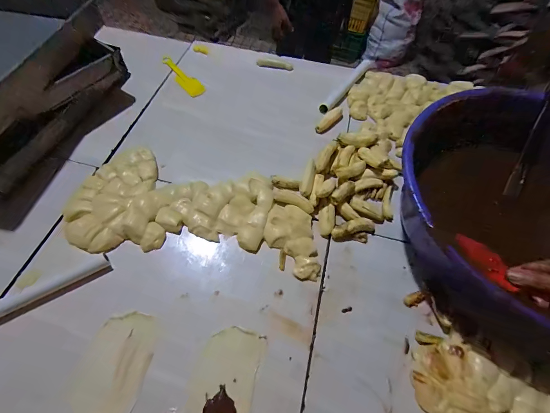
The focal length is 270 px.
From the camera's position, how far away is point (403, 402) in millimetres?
396

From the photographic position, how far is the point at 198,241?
49.7 cm

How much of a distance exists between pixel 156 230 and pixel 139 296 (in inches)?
4.52

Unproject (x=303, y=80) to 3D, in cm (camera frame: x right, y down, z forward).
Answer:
(7.9, -35.6, 75.8)

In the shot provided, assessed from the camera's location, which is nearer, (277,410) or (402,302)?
(277,410)

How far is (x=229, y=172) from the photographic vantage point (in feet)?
2.277

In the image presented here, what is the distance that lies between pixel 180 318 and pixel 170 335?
2.7cm

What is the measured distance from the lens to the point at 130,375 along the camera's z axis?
0.395 metres

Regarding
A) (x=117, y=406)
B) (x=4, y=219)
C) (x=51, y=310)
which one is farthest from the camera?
(x=4, y=219)

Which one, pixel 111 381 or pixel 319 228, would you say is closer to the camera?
pixel 111 381

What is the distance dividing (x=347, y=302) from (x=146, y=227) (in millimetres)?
382

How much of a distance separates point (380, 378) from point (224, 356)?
0.782 feet

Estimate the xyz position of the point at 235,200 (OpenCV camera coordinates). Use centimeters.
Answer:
(-7.9, -1.2, 52.7)

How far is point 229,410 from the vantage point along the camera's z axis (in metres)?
0.378

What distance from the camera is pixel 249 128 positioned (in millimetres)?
709

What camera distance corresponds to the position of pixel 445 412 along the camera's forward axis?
38.4cm

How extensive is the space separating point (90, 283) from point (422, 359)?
0.548m

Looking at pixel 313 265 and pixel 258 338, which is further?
pixel 313 265

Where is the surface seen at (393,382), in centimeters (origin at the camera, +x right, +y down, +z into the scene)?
(17.5, 26.1, 41.2)

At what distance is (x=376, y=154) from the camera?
23.57 inches

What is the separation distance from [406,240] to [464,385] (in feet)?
0.735

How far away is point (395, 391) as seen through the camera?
0.406 meters

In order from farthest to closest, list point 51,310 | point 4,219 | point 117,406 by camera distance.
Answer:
point 4,219 → point 51,310 → point 117,406
